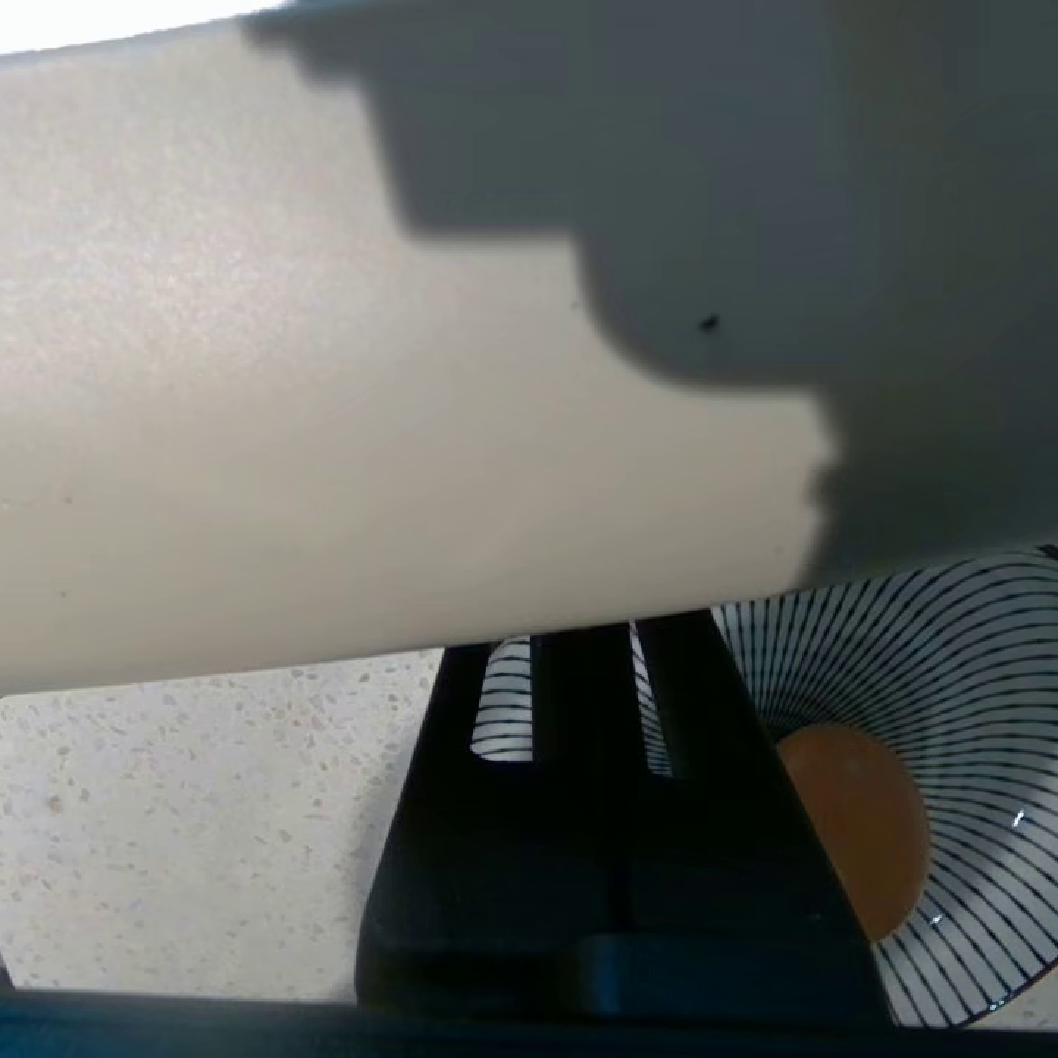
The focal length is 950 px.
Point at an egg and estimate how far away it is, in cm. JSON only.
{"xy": [857, 823], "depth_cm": 23.0}
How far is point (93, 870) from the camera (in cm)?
27.8
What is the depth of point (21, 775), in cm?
26.4
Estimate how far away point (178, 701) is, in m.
0.255
